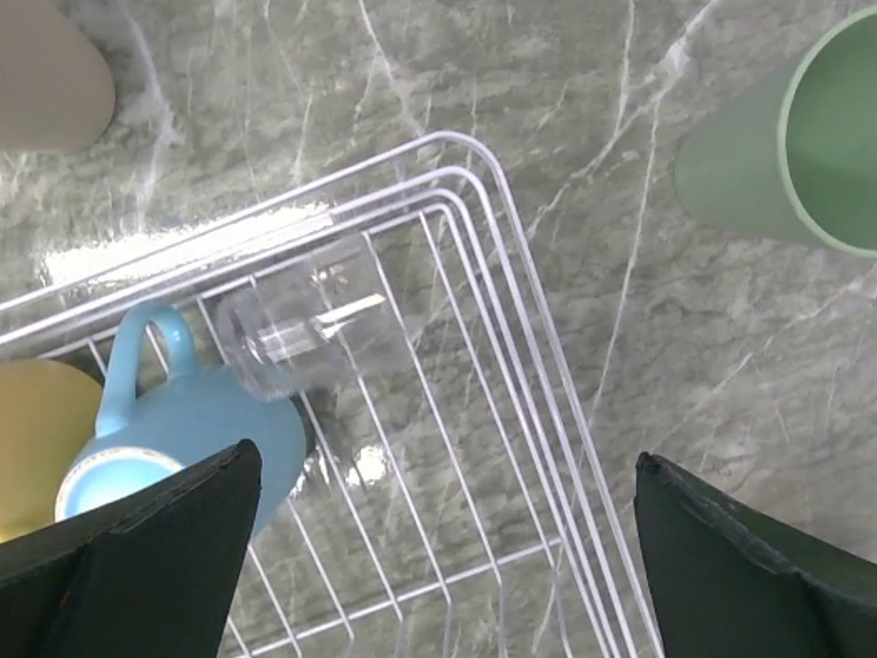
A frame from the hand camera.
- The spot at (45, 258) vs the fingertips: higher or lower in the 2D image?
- higher
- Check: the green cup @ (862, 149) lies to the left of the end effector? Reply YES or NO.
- NO
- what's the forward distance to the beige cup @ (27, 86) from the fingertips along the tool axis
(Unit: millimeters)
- 151 millimeters
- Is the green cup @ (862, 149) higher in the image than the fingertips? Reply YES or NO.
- YES
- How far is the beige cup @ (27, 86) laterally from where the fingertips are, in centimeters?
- left 15.8 centimeters
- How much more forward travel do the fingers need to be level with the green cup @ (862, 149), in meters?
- 0.187 meters
